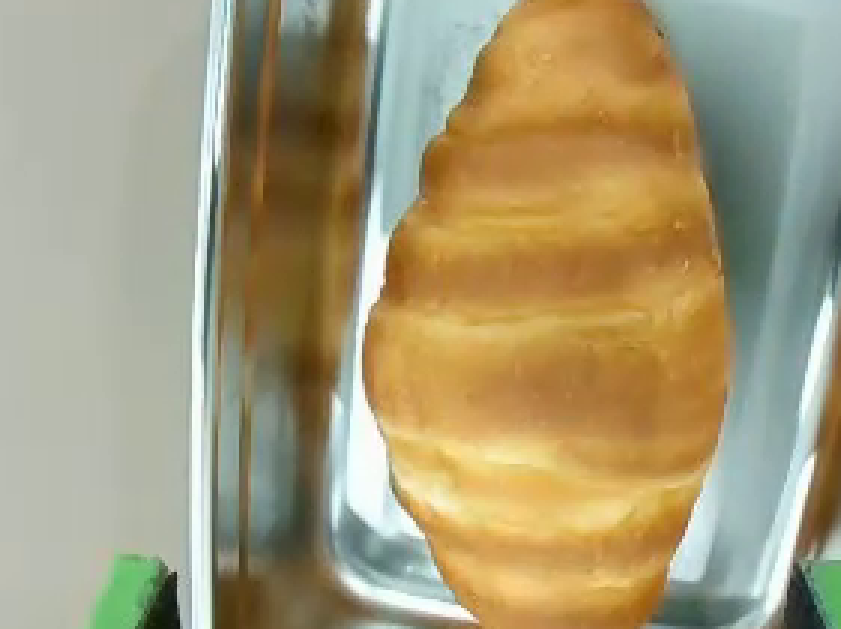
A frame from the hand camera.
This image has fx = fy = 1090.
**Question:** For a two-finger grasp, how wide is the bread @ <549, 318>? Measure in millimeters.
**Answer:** 64

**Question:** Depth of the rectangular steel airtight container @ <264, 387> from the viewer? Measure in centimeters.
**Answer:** 20.0

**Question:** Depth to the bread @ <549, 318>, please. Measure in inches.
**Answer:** 7.2

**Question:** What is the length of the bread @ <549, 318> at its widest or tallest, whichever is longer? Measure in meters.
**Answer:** 0.121

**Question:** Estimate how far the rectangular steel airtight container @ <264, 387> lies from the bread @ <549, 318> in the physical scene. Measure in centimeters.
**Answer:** 5.7

